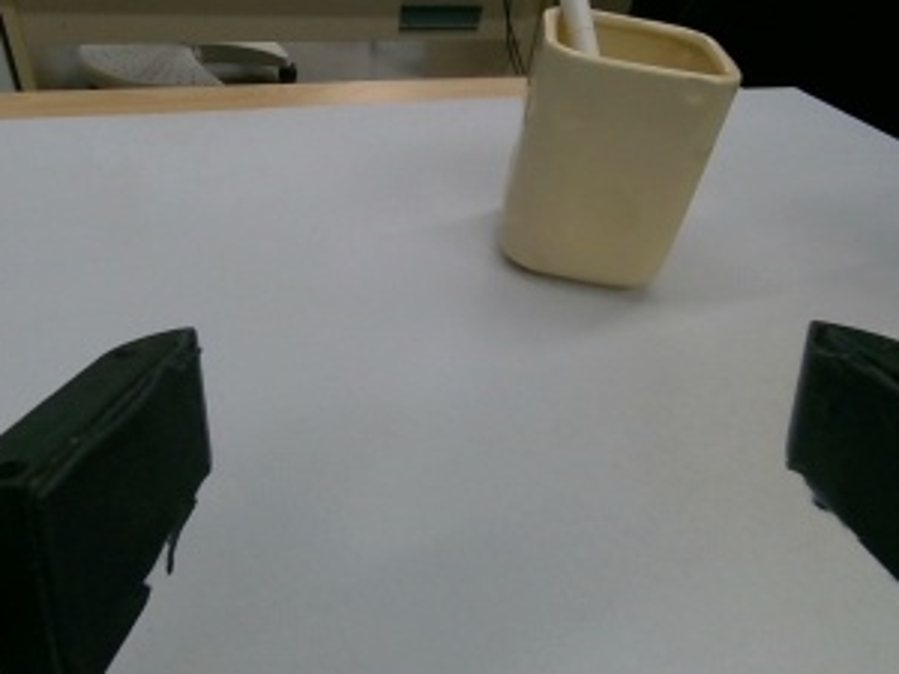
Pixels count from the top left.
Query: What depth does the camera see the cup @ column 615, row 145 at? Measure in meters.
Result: 0.276m
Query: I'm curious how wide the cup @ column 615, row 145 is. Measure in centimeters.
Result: 8.2cm
